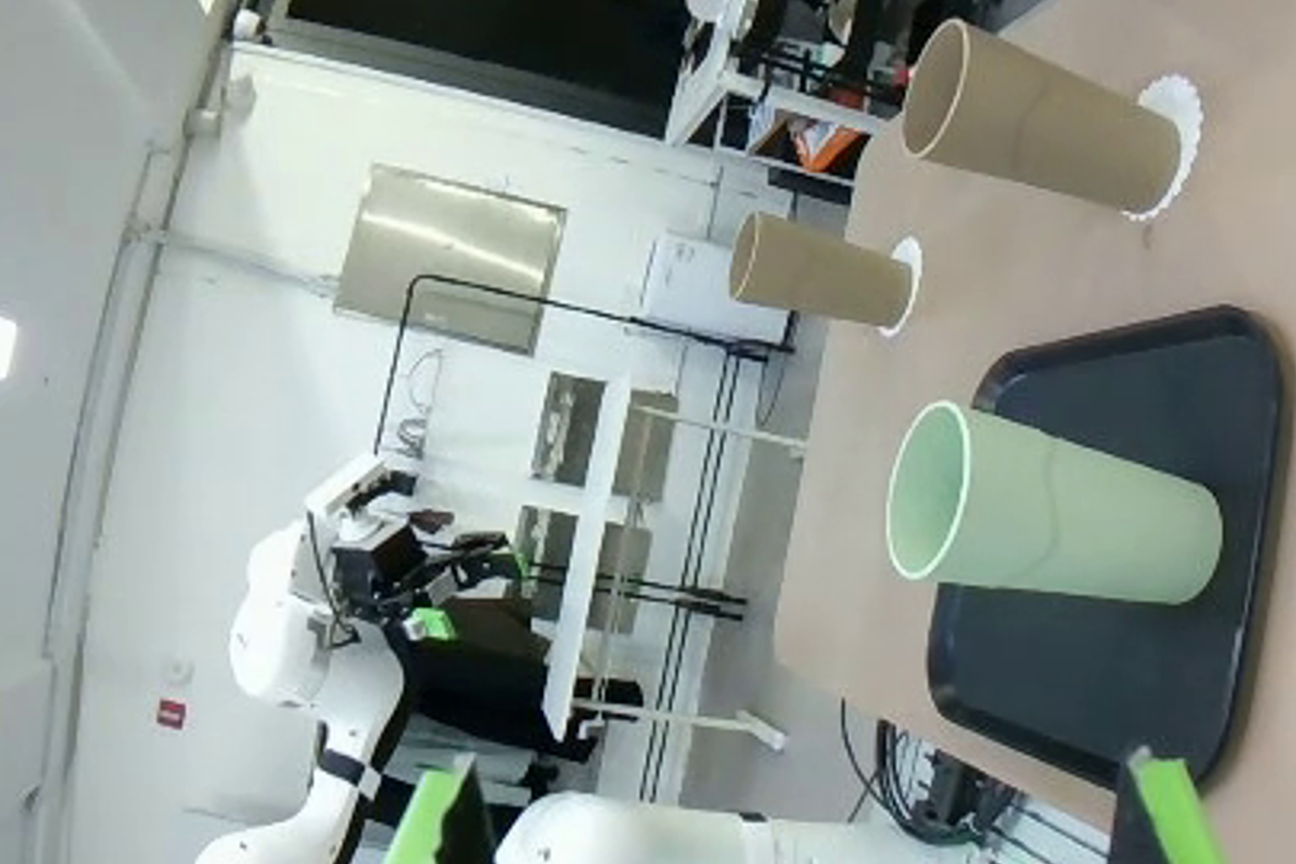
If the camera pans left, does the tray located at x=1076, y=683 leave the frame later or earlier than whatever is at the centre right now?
Earlier
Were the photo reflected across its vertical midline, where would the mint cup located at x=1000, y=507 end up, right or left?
Left
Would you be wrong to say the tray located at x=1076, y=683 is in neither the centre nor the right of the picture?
Yes
